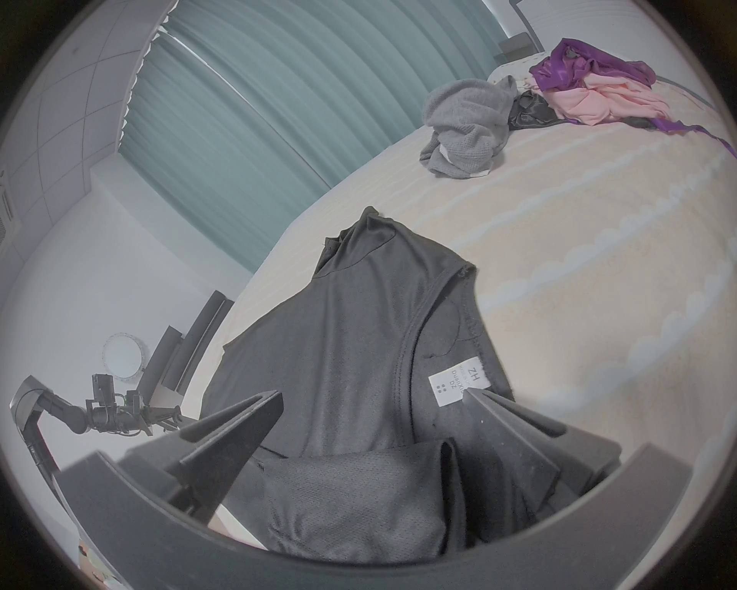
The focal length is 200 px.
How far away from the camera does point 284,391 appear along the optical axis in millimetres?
204

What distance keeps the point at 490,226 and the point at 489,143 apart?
0.14 metres

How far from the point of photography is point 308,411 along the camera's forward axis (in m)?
0.17

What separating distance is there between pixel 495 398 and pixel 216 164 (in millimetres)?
2268

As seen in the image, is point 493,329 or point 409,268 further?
point 409,268

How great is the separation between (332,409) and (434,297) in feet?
0.41

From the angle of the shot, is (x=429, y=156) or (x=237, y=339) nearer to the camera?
(x=429, y=156)

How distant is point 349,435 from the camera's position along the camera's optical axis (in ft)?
0.41

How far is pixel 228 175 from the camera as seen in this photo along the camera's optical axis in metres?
1.41

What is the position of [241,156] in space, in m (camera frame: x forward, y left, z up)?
(1.280, 1.064, 1.167)

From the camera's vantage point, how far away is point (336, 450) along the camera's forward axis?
0.12 meters

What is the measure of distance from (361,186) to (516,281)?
64.0 centimetres

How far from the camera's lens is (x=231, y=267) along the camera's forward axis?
218.7 centimetres

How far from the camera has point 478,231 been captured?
0.558 ft

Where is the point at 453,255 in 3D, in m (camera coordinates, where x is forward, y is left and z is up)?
(0.165, -0.075, 0.035)

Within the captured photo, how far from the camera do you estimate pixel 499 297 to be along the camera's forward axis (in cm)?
12.4

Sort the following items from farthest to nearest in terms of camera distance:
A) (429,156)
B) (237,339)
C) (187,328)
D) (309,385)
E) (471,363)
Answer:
(187,328) > (237,339) > (429,156) > (309,385) > (471,363)

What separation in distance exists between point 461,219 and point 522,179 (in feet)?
0.30

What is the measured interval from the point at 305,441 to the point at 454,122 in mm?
413

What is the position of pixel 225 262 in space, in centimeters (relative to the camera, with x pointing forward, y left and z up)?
(214.4, 177.4, 41.5)

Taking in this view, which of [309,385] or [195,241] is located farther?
[195,241]

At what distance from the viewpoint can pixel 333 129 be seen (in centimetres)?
112.0

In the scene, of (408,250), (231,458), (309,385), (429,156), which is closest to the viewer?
(231,458)
